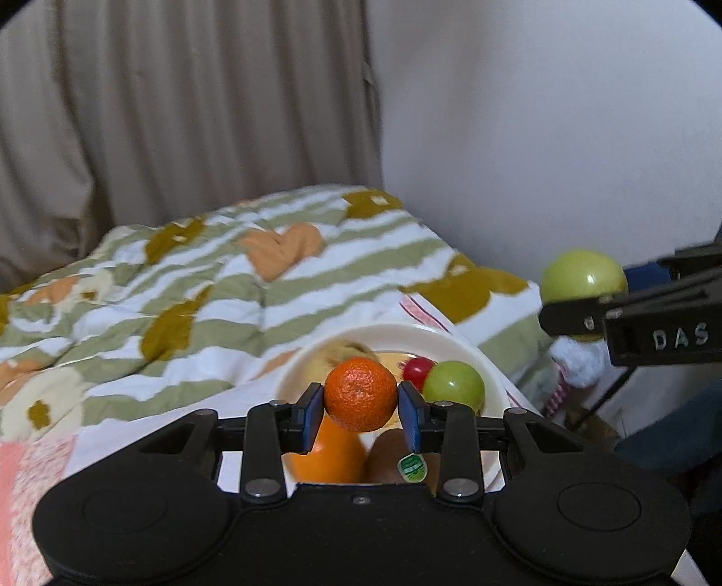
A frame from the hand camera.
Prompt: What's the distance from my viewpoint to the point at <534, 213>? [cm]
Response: 72.4

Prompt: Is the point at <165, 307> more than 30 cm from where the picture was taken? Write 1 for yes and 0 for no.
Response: 1

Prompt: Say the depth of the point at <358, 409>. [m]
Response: 0.140

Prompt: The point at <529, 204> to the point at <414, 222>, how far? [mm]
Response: 320

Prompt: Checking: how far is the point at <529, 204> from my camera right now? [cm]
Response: 72.5

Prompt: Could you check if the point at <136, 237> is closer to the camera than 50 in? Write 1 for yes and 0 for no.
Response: 1

